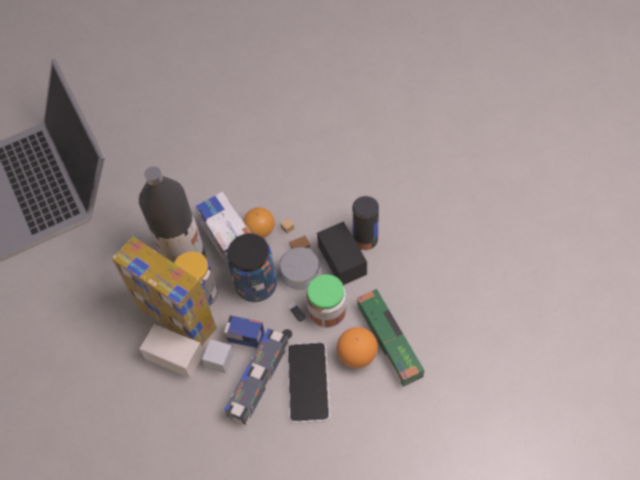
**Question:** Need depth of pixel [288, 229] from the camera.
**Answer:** roughly 1.75 m

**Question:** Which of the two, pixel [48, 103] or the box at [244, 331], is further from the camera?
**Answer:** pixel [48, 103]

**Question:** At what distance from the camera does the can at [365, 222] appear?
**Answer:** roughly 1.64 m

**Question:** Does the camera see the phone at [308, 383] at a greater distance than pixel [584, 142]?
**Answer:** nope

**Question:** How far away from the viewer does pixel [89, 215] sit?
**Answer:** roughly 1.79 m

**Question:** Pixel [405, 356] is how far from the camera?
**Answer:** roughly 1.57 m

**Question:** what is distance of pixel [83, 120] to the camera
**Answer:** roughly 1.71 m

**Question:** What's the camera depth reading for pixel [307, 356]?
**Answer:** roughly 1.61 m

